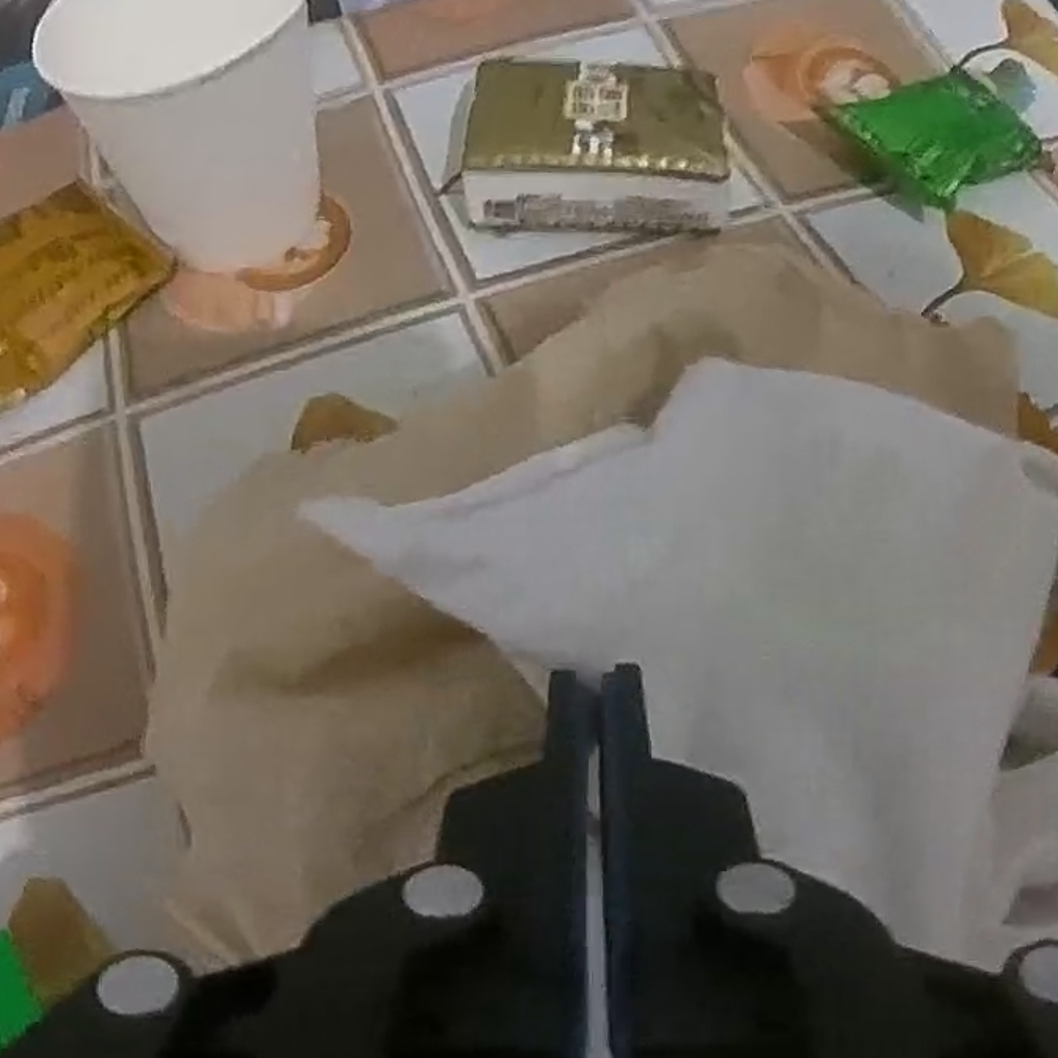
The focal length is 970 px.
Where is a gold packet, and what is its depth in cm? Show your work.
Location: (589, 142)
Edge pixels: (457, 144), (731, 148)
Size in the image = sqrt((731 - 457)^2 + (148 - 144)^2) = 274 px
Actual size ≈ 7.6 cm
Distance from the camera = focal length * actual size / size in the image = 970 * 7.6 / 274 = 26.9 cm
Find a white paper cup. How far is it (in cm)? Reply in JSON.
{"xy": [190, 93], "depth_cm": 19.6}
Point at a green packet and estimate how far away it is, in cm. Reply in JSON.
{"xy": [933, 135], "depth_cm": 27.4}
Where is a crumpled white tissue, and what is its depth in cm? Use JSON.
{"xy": [779, 562], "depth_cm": 14.8}
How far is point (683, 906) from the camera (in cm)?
7.9
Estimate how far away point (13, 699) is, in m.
0.196
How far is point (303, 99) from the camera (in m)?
0.234
